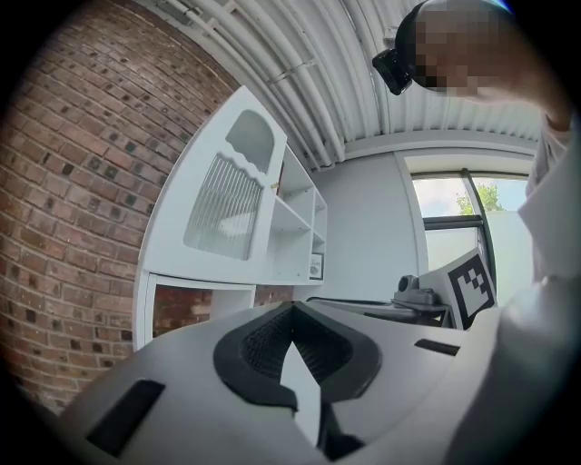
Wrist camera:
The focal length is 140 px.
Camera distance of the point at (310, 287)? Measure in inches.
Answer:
It's about 40.0 inches away.
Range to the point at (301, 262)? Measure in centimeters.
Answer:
78.4 centimeters or so.
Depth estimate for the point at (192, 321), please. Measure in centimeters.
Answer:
Approximately 45.7 centimeters.
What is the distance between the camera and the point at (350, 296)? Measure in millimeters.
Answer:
1089 millimeters from the camera.
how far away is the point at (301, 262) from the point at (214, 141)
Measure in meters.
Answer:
Somewhere around 0.695 meters.
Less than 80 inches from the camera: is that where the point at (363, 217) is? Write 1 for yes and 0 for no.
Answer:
1
